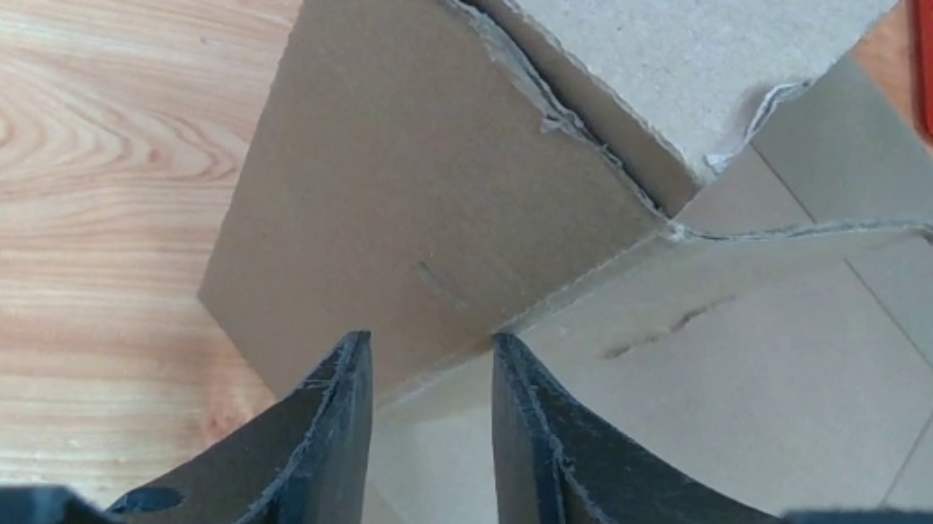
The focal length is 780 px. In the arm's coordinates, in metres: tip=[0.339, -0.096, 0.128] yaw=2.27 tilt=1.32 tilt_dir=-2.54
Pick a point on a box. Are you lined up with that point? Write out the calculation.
Box: pixel (416, 180)
Where the gripper would land, going straight down: (300, 447)
Offset right in the picture ≈ -0.011 m, ignoring height (the point only appears right of the landing spot because of the viewpoint)
Offset up in the picture ≈ 0.024 m
Picture right, in the arm's axes = (cos(yaw), sin(yaw)) = (cos(2.27), sin(2.27)) = (-0.644, 0.765)
Picture up, in the arm's axes = (-sin(yaw), cos(yaw)) = (-0.765, -0.644)
Move = offset right × picture right + offset up × picture up = -0.011 × (-0.644, 0.765) + 0.024 × (-0.765, -0.644) = (-0.011, -0.024) m
New position = tip + move = (0.339, -0.096) + (-0.011, -0.024) = (0.328, -0.120) m
Length of the move = √((-0.011)² + (-0.024)²) = 0.026 m
Lined up (within 0.02 m)? 0.026 ≥ 0.02, so no
